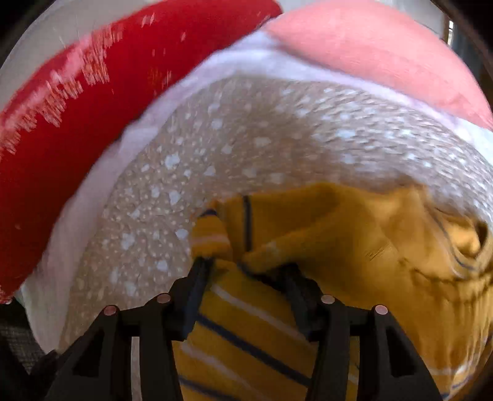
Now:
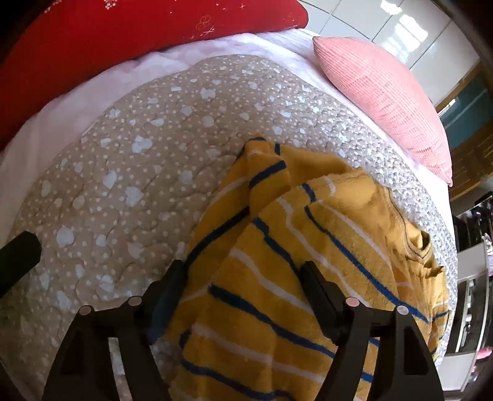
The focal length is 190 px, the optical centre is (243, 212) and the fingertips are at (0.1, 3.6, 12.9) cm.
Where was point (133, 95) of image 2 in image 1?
[115, 189]
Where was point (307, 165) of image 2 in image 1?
[284, 210]
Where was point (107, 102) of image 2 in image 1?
[100, 199]
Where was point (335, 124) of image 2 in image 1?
[333, 119]
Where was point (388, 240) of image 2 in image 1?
[423, 273]
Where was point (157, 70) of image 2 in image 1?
[132, 148]
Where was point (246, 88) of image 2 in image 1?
[210, 132]
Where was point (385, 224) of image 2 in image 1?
[417, 252]
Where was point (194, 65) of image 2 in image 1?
[164, 124]
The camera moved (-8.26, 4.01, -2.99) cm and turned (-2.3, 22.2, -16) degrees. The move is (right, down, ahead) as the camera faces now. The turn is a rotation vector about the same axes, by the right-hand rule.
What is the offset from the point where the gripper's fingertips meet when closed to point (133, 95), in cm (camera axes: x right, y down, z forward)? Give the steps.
Match in image 1: (115, 189)
Lens distortion: large, but it has little effect on this depth
With the camera's turn undone = (115, 189) rotated by (2.3, -22.2, 16) degrees = (-20, 104)
Shift in x = -20 - 133 = -153 px
Pixels from centre = -20 - 243 = -263 px
Depth = (focal length * move right - pixels from centre * move ahead) / shift = (190 * (-8.26) - (-263) * (-2.99)) / (-153) = (-1569.4 - 786.37) / (-153) = -2355.77 / (-153) = 15.4 cm
Right of the camera: about -12.1 cm
Down from the camera: about -12.9 cm
Offset = (right, down, depth) - fingertips = (-12.1, -12.9, 15.4) - (0.1, 3.6, 12.9) = (-12.2, -16.5, 2.5) cm
Between the fingers? no
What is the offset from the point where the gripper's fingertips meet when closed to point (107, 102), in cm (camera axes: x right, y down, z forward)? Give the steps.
Match in image 1: (100, 199)
Lens distortion: large, but it has little effect on this depth
With the camera's turn undone = (100, 199) rotated by (2.3, -22.2, 16) degrees = (-58, 107)
Shift in x = -58 - 107 = -165 px
Pixels from centre = -58 - 243 = -301 px
Depth = (focal length * move right - pixels from centre * move ahead) / shift = (190 * (-8.26) - (-301) * (-2.99)) / (-165) = (-1569.4 - 899.99) / (-165) = -2469.39 / (-165) = 15.0 cm
Right of the camera: about -15.9 cm
Down from the camera: about -12.8 cm
Offset = (right, down, depth) - fingertips = (-15.9, -12.8, 15.0) - (0.1, 3.6, 12.9) = (-16.0, -16.4, 2.1) cm
Between the fingers? no
